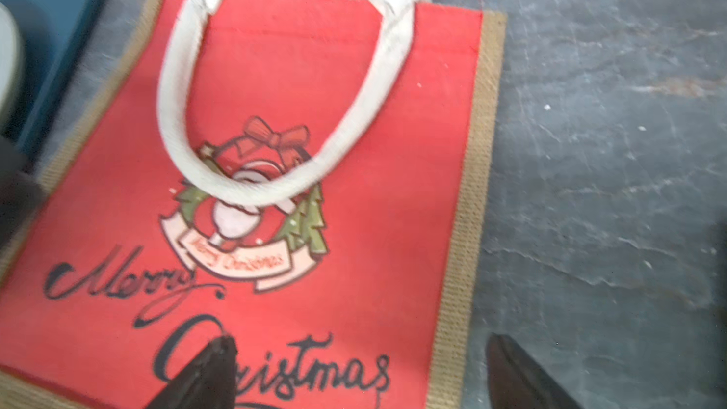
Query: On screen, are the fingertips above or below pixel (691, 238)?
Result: Below
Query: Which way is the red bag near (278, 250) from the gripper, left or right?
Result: left
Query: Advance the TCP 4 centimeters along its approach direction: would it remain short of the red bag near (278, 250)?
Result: Yes
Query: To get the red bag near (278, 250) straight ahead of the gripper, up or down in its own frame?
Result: Down
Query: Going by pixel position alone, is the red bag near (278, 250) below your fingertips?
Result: No
